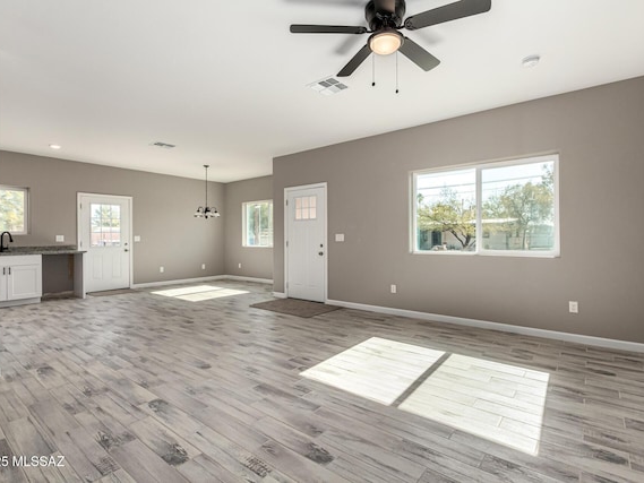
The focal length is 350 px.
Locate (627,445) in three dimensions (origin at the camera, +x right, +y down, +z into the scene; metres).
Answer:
(1.72, 1.14, 1.92)

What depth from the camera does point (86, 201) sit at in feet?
24.5

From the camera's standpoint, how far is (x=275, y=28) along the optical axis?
2745 millimetres

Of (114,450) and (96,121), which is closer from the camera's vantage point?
(114,450)

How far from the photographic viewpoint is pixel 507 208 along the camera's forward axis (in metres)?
4.32

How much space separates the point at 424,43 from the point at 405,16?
38 centimetres

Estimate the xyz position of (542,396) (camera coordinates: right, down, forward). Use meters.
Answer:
(1.63, 1.14, 2.53)

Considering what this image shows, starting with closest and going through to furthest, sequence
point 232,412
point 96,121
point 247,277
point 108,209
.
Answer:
1. point 232,412
2. point 96,121
3. point 108,209
4. point 247,277

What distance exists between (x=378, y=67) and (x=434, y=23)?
1176 millimetres

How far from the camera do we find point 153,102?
421cm

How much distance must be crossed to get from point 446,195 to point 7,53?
493cm

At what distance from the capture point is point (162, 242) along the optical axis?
8746 mm

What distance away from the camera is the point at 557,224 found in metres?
3.93

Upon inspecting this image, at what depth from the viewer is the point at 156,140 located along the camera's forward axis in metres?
5.84

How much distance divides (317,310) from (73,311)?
390 cm

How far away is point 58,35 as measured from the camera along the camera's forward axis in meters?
2.83

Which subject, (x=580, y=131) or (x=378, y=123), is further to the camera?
(x=378, y=123)

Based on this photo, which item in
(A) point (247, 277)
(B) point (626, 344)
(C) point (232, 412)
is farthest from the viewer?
(A) point (247, 277)

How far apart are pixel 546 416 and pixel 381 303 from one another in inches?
127

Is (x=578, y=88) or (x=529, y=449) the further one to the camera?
(x=578, y=88)

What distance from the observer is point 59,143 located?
235 inches

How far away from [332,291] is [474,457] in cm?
432

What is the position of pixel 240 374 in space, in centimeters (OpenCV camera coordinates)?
(-69, 114, 300)
